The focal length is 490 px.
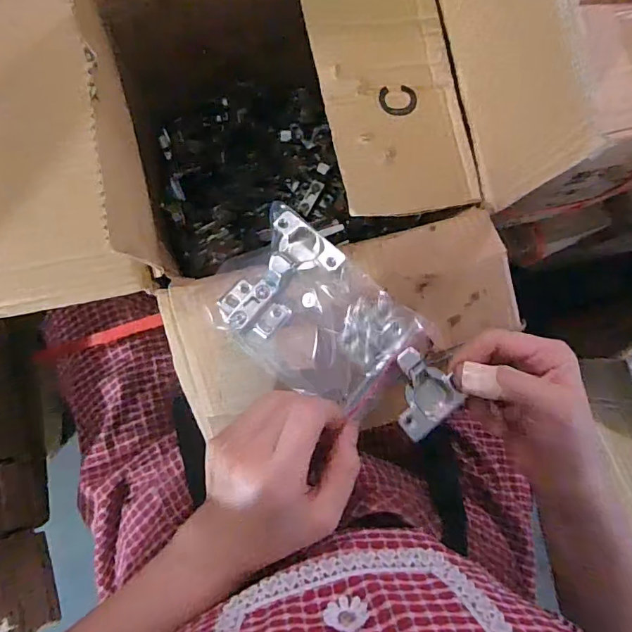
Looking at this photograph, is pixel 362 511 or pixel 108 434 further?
pixel 108 434

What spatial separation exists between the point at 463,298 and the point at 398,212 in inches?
3.40

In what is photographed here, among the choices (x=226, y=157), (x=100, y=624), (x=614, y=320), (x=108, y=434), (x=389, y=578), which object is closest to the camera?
(x=389, y=578)

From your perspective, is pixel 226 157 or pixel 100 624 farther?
pixel 226 157

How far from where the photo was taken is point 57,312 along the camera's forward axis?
538 millimetres

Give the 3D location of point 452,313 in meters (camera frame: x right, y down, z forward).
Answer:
(0.108, -0.002, 0.385)

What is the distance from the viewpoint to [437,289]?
1.263ft

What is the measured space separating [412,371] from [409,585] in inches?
5.13

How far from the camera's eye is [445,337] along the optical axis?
1.256 feet

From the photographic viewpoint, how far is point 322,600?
295 mm

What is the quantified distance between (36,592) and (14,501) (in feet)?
0.315

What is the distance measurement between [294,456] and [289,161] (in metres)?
0.394

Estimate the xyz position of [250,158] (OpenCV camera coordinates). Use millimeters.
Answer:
(-76, -185, 569)

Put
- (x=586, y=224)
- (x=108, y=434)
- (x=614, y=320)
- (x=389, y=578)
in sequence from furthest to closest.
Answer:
(x=614, y=320), (x=586, y=224), (x=108, y=434), (x=389, y=578)

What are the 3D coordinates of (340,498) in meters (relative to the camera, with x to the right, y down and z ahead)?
(0.016, 0.117, 0.311)

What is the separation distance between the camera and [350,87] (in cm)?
38.6

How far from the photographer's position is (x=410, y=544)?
32.9 cm

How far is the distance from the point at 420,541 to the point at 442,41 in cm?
40.0

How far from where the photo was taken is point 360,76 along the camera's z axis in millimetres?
392

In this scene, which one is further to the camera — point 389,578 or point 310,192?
point 310,192

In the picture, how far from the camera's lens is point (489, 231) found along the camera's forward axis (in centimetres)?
38.9

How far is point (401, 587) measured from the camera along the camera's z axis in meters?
0.296

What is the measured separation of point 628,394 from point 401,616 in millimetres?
497
